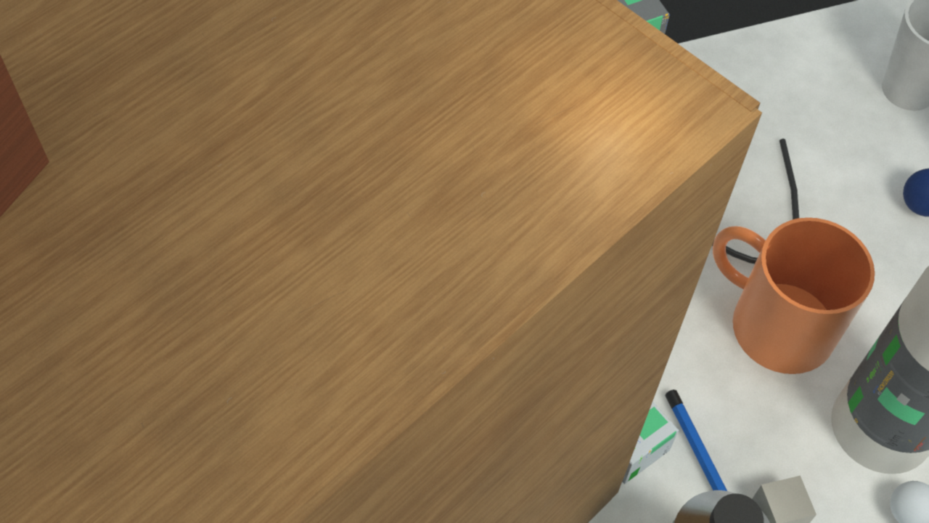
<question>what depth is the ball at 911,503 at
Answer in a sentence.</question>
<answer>From where the picture was taken, the ball at 911,503 is about 83cm away.</answer>
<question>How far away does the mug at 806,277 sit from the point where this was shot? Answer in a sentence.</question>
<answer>From the lens, the mug at 806,277 is about 93cm away.</answer>
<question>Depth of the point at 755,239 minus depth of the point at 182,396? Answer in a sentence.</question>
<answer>The offset in depth of the point at 755,239 relative to the point at 182,396 is 46cm.</answer>
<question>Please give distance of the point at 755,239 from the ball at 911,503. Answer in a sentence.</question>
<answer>The actual distance between the point at 755,239 and the ball at 911,503 is close to 21cm.</answer>
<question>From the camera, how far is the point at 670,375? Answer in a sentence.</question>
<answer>Looking through the camera, the point at 670,375 is about 91cm away.</answer>
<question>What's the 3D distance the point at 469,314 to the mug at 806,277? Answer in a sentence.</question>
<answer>As the crow flies, the point at 469,314 to the mug at 806,277 is 56cm.</answer>
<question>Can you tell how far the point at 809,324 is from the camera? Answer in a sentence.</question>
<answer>From the lens, the point at 809,324 is about 85cm away.</answer>
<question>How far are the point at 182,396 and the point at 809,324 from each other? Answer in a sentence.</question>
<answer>Measured point to point, the point at 182,396 and the point at 809,324 are 55cm apart.</answer>
